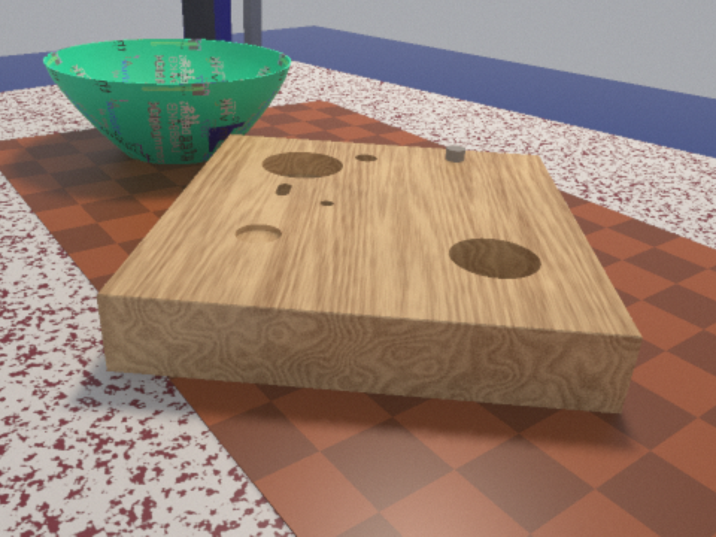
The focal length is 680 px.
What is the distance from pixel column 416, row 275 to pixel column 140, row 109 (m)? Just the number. 0.237
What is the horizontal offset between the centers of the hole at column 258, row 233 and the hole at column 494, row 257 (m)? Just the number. 0.102
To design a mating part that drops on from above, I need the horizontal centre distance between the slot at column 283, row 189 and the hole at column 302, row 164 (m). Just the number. 0.041
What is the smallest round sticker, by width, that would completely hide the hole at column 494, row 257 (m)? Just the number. 0.038
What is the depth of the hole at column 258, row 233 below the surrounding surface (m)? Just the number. 0.003
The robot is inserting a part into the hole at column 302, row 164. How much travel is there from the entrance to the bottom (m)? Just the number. 0.014
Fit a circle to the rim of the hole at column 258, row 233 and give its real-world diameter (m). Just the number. 0.020
